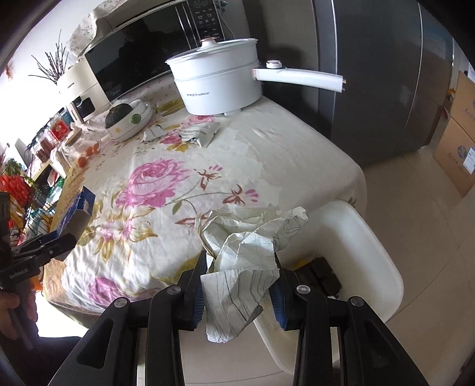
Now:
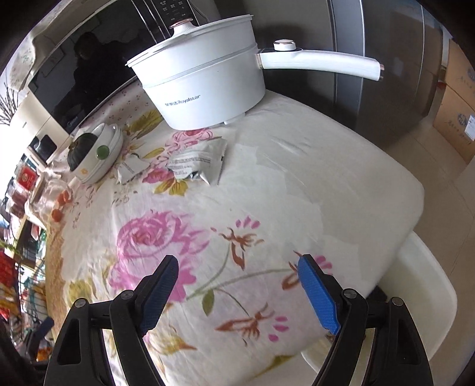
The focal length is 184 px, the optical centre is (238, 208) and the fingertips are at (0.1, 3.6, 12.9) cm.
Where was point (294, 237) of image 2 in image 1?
[240, 177]
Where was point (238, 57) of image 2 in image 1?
[241, 70]
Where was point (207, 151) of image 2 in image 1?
[206, 128]
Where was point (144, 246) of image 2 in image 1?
[149, 177]
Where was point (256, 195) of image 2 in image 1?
[227, 155]
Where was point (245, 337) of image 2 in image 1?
[190, 229]
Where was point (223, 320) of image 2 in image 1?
[181, 218]
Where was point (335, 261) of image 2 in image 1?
[261, 193]
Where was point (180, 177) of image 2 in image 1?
[184, 140]
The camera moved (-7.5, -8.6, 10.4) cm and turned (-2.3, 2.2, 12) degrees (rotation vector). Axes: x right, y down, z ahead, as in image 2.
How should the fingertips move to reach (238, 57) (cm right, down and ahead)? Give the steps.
In image 1: (241, 70)
Lens distortion: too large to triangulate
Depth by eye ~ 19.8 cm
Right of the camera ~ 0.0 cm
Down from the camera ~ -21.8 cm
Offset = (right, down, depth) - fingertips = (0.0, -21.8, 19.8) - (0.1, 3.6, 12.9) = (-0.1, -25.4, 6.9) cm
Would closing now pinch that exact spot? no
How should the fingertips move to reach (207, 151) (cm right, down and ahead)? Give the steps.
In image 1: (206, 128)
Lens distortion: too large to triangulate
Depth by eye ~ 24.4 cm
Right of the camera ~ -4.3 cm
Down from the camera ~ -8.0 cm
Offset = (right, down, depth) - fingertips = (-4.3, -8.0, 24.4) - (0.1, 3.6, 12.9) = (-4.4, -11.6, 11.5) cm
Would closing now pinch that exact spot? no
